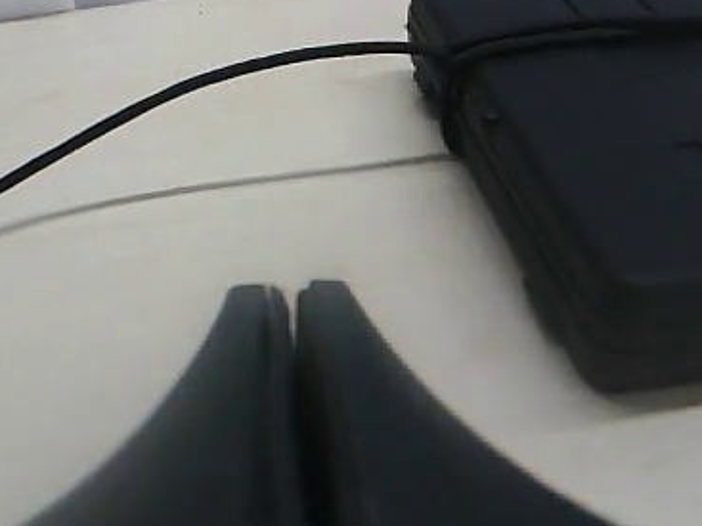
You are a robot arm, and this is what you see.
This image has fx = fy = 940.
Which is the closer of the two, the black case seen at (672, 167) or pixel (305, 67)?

black case seen at (672, 167)

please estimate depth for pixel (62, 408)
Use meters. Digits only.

0.370

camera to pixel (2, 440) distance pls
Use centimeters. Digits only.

35.7

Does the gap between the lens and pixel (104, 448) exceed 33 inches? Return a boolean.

False

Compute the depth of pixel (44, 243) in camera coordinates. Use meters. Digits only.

0.447

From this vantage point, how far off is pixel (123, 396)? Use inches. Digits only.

14.7

